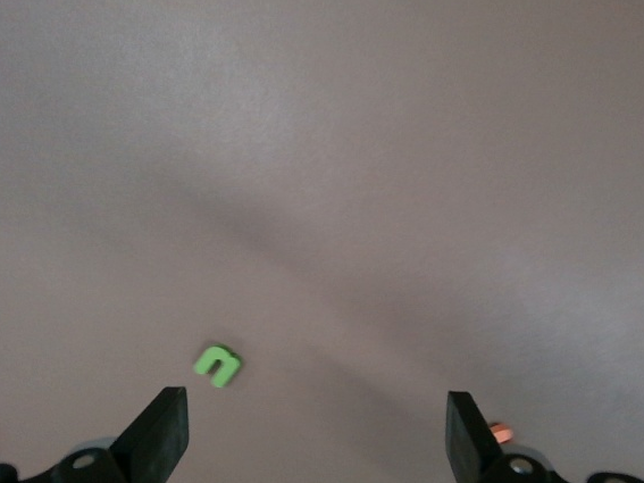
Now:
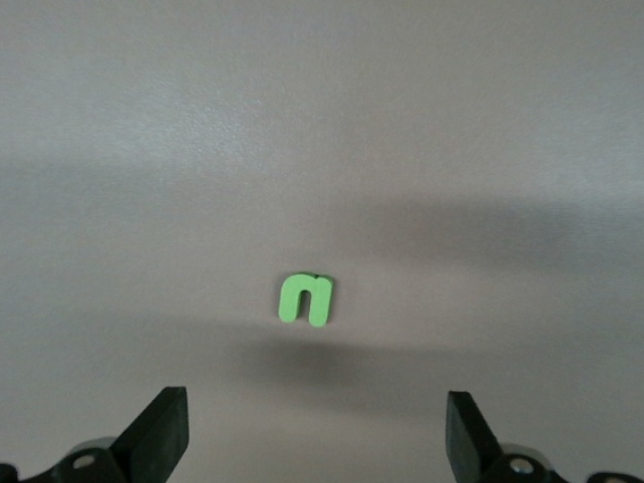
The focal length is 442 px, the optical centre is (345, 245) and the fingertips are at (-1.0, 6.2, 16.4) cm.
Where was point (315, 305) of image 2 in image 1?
[222, 372]
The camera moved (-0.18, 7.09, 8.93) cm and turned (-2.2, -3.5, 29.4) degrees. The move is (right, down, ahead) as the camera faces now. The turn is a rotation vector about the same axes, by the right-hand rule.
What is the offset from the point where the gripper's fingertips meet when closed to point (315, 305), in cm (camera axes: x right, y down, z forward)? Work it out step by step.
Same point in image 1: (222, 372)
Lens distortion: small
With the camera's turn undone = (222, 372) rotated by (2.2, 3.5, -29.4) degrees = (323, 389)
Disparity in y = 389 - 305 = 84 px
Pixels from centre = 389 - 245 = 144 px
Depth = (focal length * move down - pixels from centre * move ahead) / disparity = (442 * 7.09 - 144 * 8.93) / 84 = (3133.78 - 1285.92) / 84 = 1847.86 / 84 = 22.0 cm
Right of the camera = (x - centre x) * depth / focal length = (315 - 345) * 22.0 / 442 = -1.5 cm
Down from the camera = (y - centre y) * depth / focal length = (305 - 245) * 22.0 / 442 = 3.0 cm
Offset = (right, down, depth) - fingertips = (-1.5, 3.0, 22.0) - (-1.0, 6.2, 16.4) = (-0.5, -3.2, 5.6) cm
Between the fingers? no
